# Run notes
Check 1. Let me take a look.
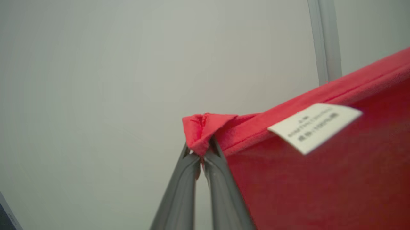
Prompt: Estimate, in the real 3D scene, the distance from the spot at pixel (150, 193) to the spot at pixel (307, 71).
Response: 55.4cm

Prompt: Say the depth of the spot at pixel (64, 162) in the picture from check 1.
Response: 41.5cm

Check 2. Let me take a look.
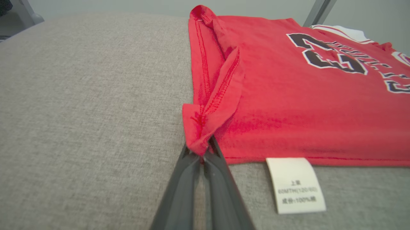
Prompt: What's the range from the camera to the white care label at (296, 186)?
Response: 9.1cm

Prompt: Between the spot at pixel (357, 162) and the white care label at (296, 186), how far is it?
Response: 5.8cm

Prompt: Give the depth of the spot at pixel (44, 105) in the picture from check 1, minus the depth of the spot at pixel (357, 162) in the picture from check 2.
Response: 27.4cm

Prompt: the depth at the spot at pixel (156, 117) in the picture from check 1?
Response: 40.3cm

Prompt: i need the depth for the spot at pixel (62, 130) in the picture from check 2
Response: 10.7cm

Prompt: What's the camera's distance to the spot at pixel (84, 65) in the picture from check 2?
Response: 15.5cm

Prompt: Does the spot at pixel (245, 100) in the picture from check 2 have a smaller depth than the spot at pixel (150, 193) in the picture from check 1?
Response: yes

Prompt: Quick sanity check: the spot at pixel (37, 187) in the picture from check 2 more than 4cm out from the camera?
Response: yes

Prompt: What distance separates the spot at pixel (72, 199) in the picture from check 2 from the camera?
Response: 8.3cm

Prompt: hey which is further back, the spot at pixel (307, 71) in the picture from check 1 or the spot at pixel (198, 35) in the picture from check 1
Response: the spot at pixel (307, 71) in the picture from check 1

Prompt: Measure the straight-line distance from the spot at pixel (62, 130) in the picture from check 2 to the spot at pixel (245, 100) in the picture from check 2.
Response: 13.8cm

